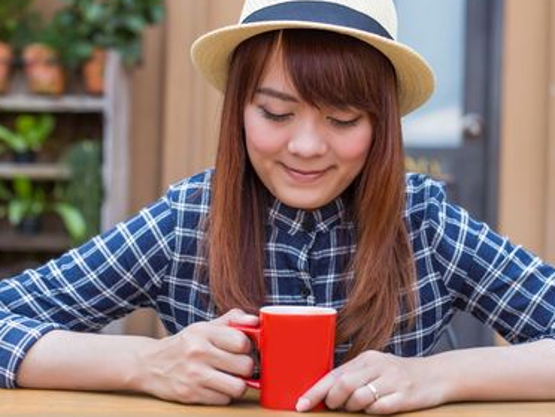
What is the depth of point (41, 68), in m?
3.91
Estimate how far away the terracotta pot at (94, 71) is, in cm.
393.6
